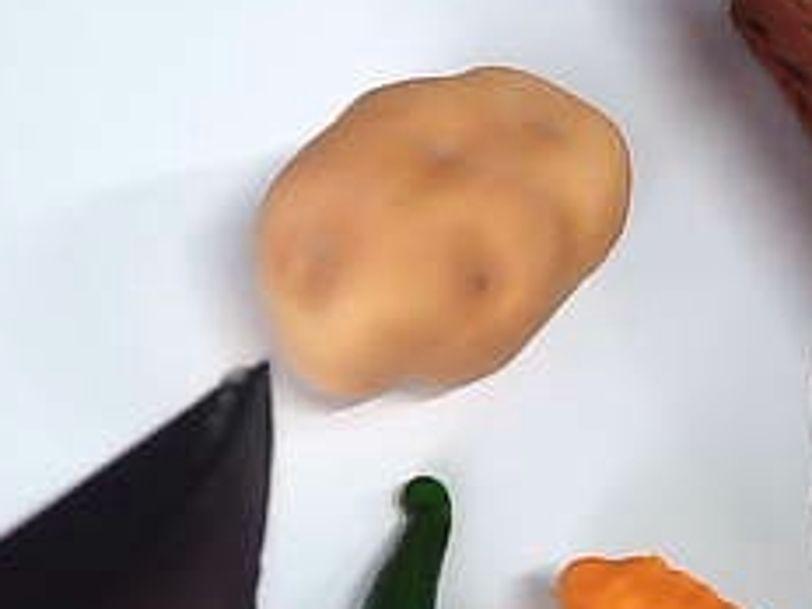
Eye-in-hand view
Q: How wide must the gripper open to fit around the potato @ <446, 232>? Round it. Reply in plain English.
A: Around 6 centimeters, I'd say.
Q: The potato @ <446, 232>: how long? Round it. Reply in plain English.
A: around 9 centimeters
